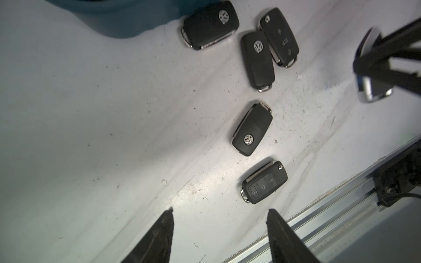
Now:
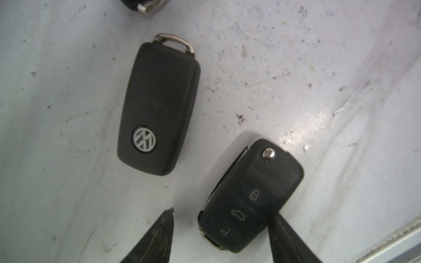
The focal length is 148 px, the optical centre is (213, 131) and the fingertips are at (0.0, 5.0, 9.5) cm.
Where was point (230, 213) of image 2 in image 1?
[259, 185]
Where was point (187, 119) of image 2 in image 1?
[263, 136]
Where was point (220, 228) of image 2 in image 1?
[252, 190]
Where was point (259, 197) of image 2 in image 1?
[272, 181]
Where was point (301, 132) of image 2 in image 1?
[294, 153]
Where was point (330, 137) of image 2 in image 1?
[302, 157]
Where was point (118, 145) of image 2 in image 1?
[235, 138]
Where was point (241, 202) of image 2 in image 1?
[265, 182]
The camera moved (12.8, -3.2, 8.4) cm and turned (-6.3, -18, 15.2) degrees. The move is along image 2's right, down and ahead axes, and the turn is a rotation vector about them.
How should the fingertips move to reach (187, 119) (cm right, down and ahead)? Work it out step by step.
Same point in image 1: (263, 136)
Lens distortion: small
Corrected for the turn = (263, 136) rotated by (6.3, 18, -15.2) degrees = (320, 96)
Parallax in x = 320 − 187 = 133 px
Pixels from centre = 320 − 213 = 107 px
Depth = (focal length × move right − pixels from centre × move ahead) / parallax = (148 × 12.8 − 107 × 8.4) / 133 = (1894.4 − 898.8) / 133 = 995.6 / 133 = 7.5 cm
Right of the camera = (x − centre x) × depth / focal length = (187 − 213) × 7.5 / 148 = -1.3 cm
Down from the camera = (y − centre y) × depth / focal length = (119 − 131) × 7.5 / 148 = -0.6 cm
From the fingertips = (right, down, depth) − fingertips = (-1.3, -0.6, 7.5) − (0.0, 5.0, 9.5) = (-1.3, -5.6, -2.0) cm
Would the fingertips close on that exact spot? no
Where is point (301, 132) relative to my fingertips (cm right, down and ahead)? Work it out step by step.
Same point in image 1: (294, 153)
Lens distortion: small
Corrected for the turn = (294, 153) rotated by (6.3, 18, -15.2) degrees = (371, 105)
Parallax in x = 371 − 301 = 70 px
Pixels from centre = 371 − 213 = 158 px
Depth = (focal length × move right − pixels from centre × move ahead) / parallax = (148 × 12.8 − 158 × 8.4) / 70 = (1894.4 − 1327.2) / 70 = 567.2 / 70 = 8.1 cm
Right of the camera = (x − centre x) × depth / focal length = (301 − 213) × 8.1 / 148 = 4.8 cm
Down from the camera = (y − centre y) × depth / focal length = (132 − 131) × 8.1 / 148 = 0.1 cm
From the fingertips = (right, down, depth) − fingertips = (4.8, 0.1, 8.1) − (0.0, 5.0, 9.5) = (4.8, -4.9, -1.4) cm
Would the fingertips close on that exact spot? no
